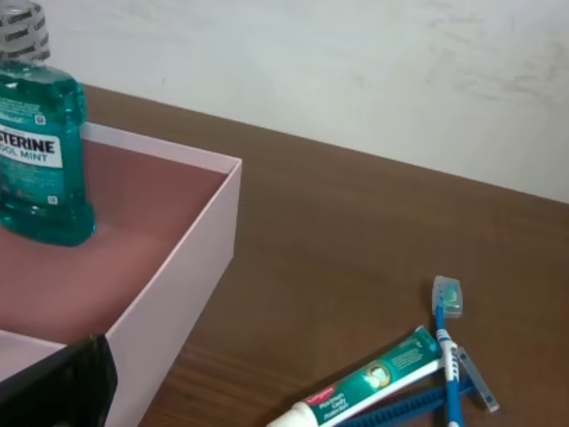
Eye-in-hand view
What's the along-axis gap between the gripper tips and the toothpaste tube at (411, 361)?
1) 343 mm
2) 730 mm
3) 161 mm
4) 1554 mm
3

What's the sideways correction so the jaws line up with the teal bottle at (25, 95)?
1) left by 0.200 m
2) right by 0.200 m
1

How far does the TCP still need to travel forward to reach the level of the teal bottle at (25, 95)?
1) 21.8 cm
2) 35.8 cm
1

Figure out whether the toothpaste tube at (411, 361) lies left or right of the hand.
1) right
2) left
1

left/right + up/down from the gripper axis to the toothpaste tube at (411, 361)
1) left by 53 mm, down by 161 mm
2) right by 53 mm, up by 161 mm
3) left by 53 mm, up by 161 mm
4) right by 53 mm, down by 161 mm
4

